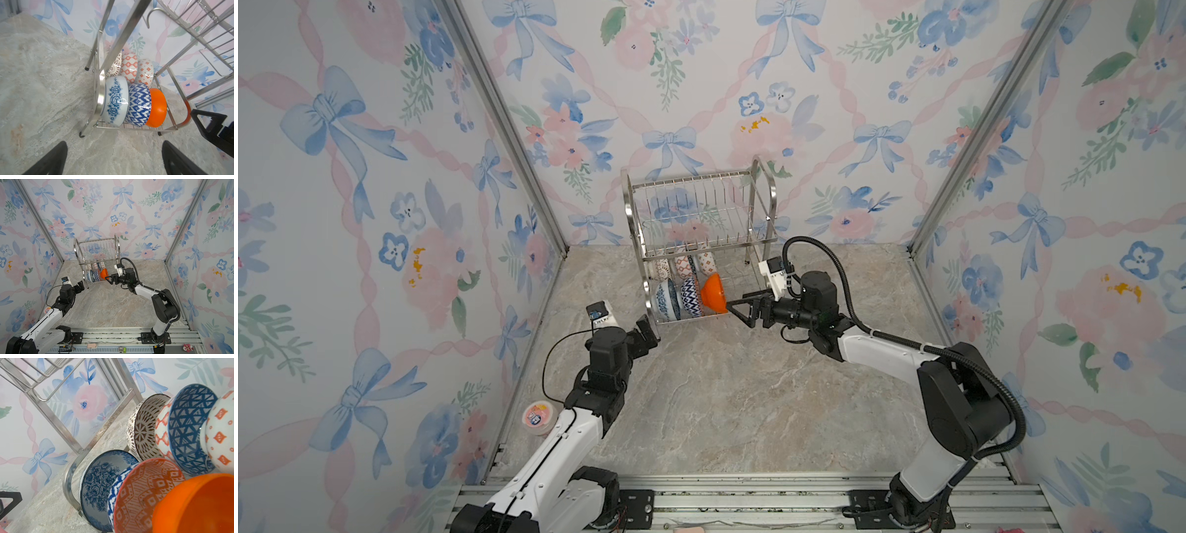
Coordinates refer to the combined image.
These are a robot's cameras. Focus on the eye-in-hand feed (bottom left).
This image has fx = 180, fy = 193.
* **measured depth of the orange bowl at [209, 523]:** 0.204 m
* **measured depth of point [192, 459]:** 0.307 m
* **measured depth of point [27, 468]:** 0.582 m
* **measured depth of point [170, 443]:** 0.240 m
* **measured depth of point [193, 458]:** 0.308 m
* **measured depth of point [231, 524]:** 0.208 m
